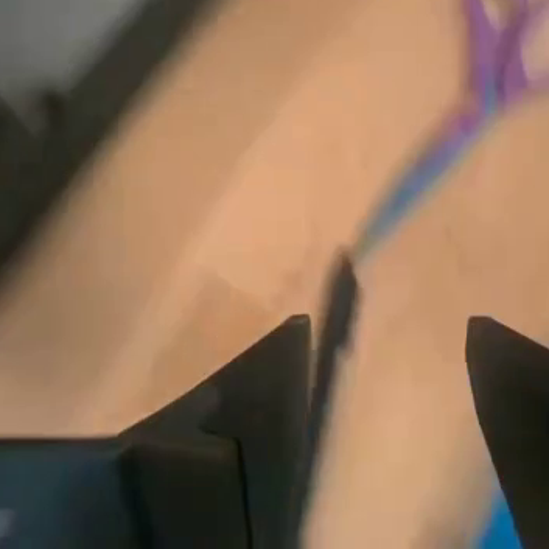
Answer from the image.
Compared with the black pen at (335, 325), does the scissors at (506, 52) have more room between it and the photo's top edge?
no
Nudge the black pen at (335, 325) a little leftward in the picture: are the scissors at (506, 52) and the black pen at (335, 325) then further apart or closer together?
further apart
To keep clear of the scissors at (506, 52), which way should the gripper head, left or right, from the camera's view?
left
